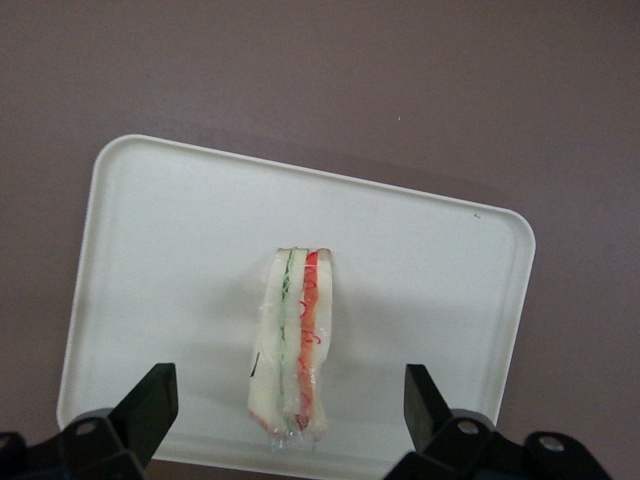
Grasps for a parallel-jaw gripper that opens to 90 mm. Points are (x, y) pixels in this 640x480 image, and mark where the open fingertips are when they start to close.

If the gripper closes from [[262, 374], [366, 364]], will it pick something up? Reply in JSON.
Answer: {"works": false, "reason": "finger_hits_object"}

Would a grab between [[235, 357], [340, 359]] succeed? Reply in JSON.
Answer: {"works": true}

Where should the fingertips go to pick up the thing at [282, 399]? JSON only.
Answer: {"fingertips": [[242, 335], [340, 337]]}

